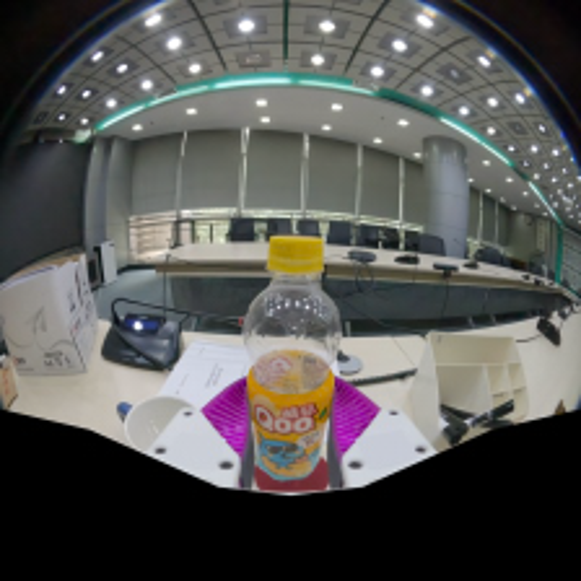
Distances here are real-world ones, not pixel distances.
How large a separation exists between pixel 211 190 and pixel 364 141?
3.659 metres

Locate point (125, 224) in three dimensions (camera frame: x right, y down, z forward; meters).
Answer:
(-3.612, -1.432, 3.813)

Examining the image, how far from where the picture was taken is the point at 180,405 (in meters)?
0.205

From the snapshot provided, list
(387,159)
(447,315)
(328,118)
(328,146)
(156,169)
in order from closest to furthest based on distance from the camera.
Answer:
(447,315)
(328,118)
(156,169)
(328,146)
(387,159)

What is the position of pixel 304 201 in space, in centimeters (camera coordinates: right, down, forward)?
(31.0, -198.0, 479.2)

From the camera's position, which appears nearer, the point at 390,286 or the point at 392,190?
the point at 390,286

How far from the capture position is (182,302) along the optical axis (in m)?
1.814

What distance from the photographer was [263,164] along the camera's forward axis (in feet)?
14.231

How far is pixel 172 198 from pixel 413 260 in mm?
4679

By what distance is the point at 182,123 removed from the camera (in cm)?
309.2

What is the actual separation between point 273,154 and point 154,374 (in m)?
5.027

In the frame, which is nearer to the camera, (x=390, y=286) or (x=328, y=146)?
(x=390, y=286)

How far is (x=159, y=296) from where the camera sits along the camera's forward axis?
273.4cm

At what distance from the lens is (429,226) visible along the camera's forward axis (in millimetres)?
3645

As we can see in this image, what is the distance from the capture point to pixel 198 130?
3707 mm

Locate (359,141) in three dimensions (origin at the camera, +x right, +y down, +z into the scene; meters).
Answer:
(1.599, -3.472, 4.291)

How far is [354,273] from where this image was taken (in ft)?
4.879

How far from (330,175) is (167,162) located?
3.722 metres

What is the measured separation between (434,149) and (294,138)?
301.9 cm

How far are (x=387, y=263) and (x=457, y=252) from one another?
307.3 cm

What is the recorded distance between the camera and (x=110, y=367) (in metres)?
0.326

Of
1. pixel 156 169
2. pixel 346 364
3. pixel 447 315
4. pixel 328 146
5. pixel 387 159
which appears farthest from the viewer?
pixel 387 159

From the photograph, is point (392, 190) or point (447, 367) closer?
point (447, 367)
